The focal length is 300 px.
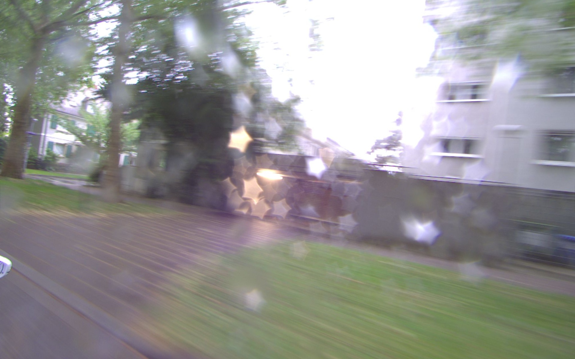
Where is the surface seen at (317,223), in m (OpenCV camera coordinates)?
(1.51, 1.87, 15.75)

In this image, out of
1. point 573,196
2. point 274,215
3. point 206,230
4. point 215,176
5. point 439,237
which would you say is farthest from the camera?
point 274,215

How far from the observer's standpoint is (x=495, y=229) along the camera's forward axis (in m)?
9.67

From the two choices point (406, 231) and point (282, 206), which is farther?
point (282, 206)

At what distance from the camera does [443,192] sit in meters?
10.5

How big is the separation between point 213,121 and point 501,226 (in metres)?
12.9

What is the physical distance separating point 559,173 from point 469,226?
665 centimetres

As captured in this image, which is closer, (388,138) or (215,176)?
(215,176)

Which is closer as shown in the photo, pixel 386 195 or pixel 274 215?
pixel 386 195

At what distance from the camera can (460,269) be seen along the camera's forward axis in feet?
21.9

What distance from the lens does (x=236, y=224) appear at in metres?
10.4

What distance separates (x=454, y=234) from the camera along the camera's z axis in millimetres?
8949

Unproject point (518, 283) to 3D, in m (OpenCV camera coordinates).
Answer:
(5.06, 2.04, 6.52)

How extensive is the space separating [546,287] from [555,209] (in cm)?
592

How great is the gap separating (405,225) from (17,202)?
436 inches

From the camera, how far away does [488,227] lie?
9.79 metres

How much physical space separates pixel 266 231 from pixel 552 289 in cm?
732

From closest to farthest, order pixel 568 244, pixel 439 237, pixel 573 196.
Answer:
pixel 439 237, pixel 568 244, pixel 573 196

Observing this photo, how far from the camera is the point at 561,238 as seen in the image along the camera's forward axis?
418 inches

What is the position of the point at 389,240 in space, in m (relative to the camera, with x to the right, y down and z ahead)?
(3.35, 1.69, 9.87)

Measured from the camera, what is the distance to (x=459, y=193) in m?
10.3

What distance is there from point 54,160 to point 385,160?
38973 millimetres

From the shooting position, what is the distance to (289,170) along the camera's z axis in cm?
1205
